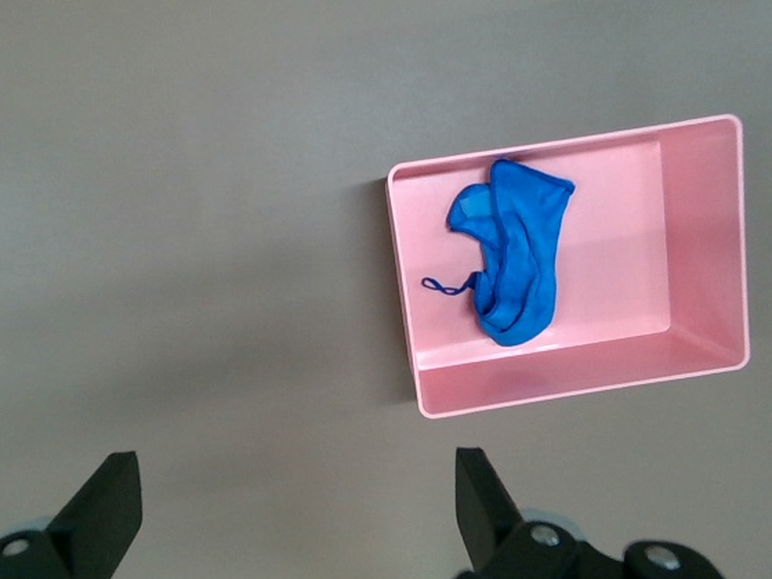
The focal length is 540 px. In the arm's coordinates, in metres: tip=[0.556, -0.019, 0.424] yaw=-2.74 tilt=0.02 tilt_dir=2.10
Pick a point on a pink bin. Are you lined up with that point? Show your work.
Pink bin: at (551, 387)
Going straight down, the gripper lands at: (318, 267)
Error right in the picture ≈ 0.231 m
Error up in the picture ≈ -0.113 m
Picture right, in the arm's axes = (cos(yaw), sin(yaw)) = (cos(-2.74), sin(-2.74)) = (-0.920, -0.391)
Picture up, in the arm's axes = (-sin(yaw), cos(yaw)) = (0.391, -0.920)
Move = error right × picture right + error up × picture up = 0.231 × (-0.920, -0.391) + (-0.113) × (0.391, -0.920) = (-0.257, 0.014) m
Target = tip + move = (0.556, -0.019) + (-0.257, 0.014) = (0.299, -0.005) m
Distance to move = √((-0.257)² + 0.014²) = 0.257 m
Lined up (within 0.02 m)? 0.257 ≥ 0.02, so no
